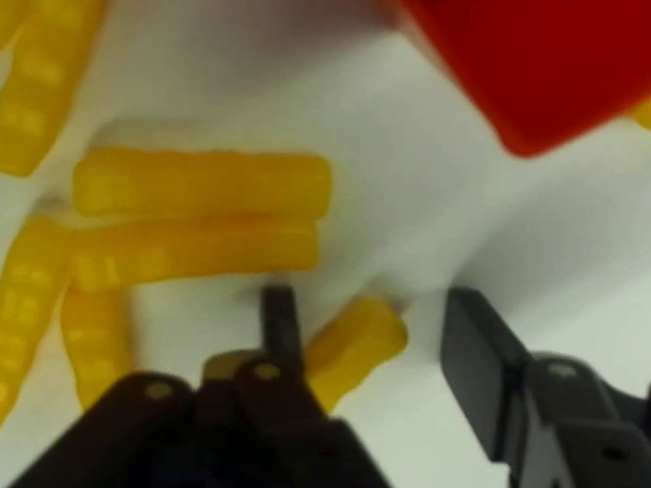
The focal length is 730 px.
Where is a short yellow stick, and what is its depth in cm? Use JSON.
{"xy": [355, 349], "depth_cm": 16.7}
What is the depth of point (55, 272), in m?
0.156
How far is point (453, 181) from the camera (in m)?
0.160
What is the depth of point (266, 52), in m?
0.148
